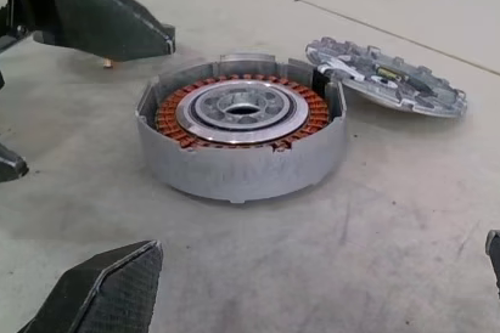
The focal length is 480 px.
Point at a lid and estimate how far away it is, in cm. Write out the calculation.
Pixel: (386, 71)
Edges: (307, 46), (465, 112)
Size in pixels = sqrt((465 - 307)^2 + (112 - 46)^2) = 171 px
Real size: about 8.7 cm
Depth = focal length * real size / size in pixels = 480 * 8.7 / 171 = 24.4 cm
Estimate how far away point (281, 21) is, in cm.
33.2
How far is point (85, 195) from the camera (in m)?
0.187
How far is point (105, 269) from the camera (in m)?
0.077
